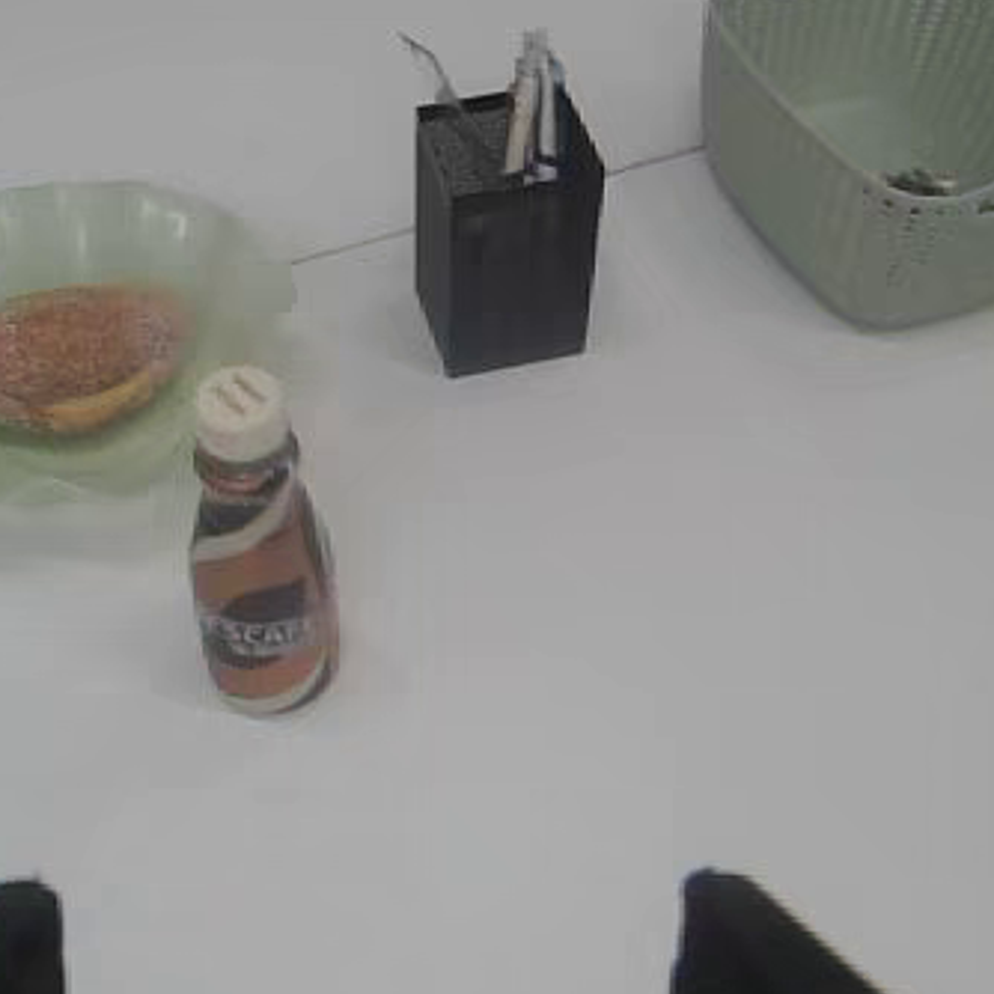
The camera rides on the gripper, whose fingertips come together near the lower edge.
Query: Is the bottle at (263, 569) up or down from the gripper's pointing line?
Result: Down.
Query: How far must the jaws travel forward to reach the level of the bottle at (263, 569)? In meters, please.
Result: Approximately 0.40 m.
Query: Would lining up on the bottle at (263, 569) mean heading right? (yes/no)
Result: no
